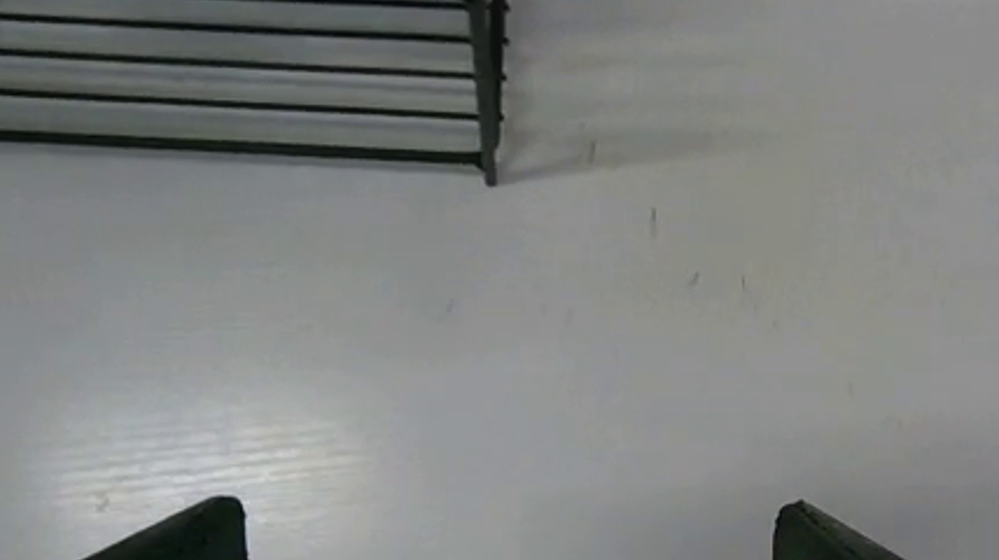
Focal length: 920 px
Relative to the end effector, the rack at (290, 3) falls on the left.
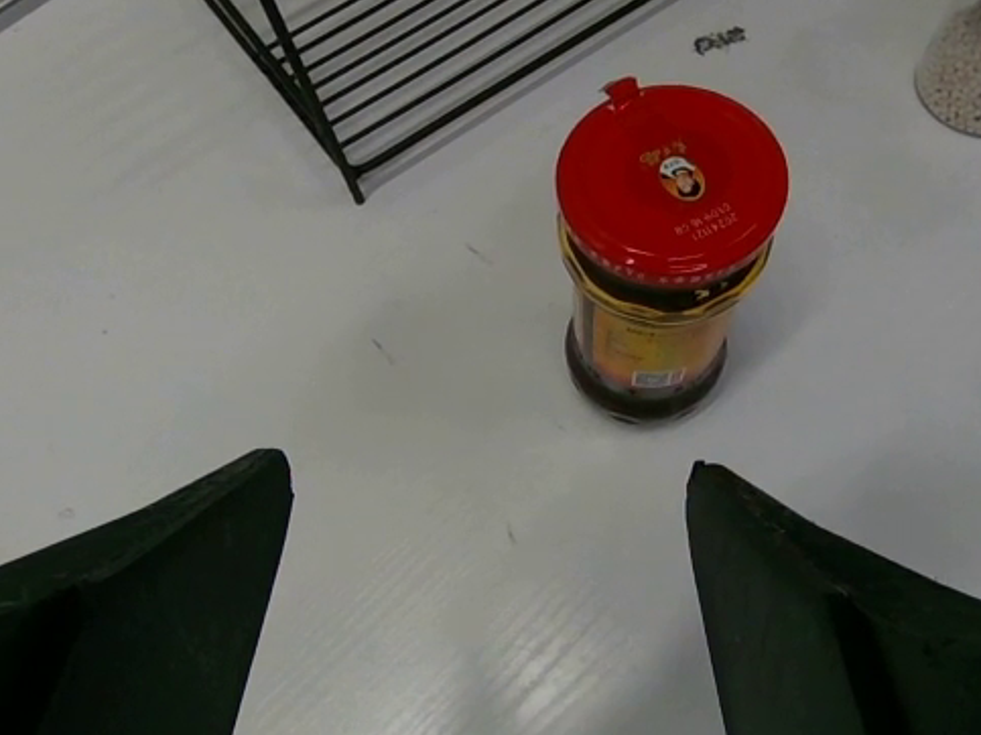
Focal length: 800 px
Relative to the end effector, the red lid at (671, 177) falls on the right.
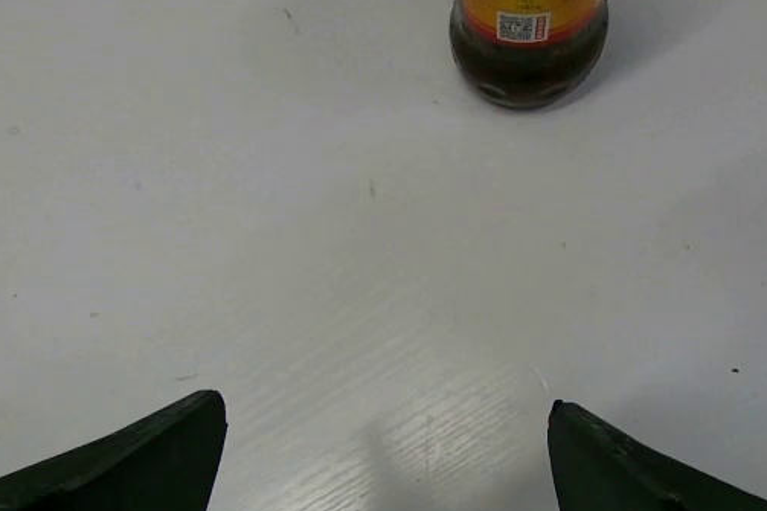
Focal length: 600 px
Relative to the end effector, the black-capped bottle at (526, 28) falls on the right.
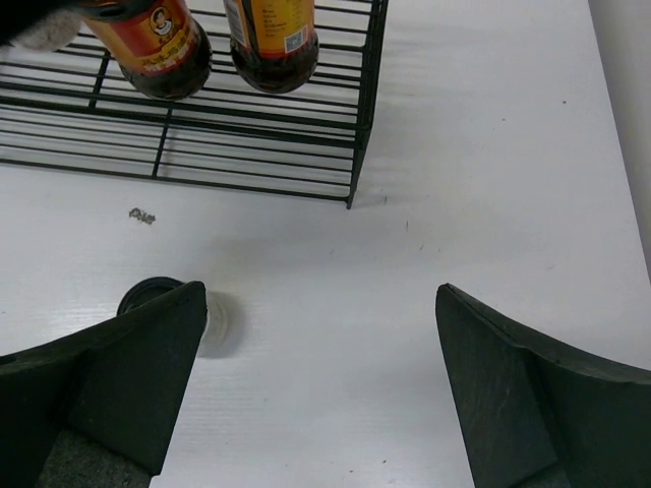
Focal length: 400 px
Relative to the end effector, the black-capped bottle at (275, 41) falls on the left.
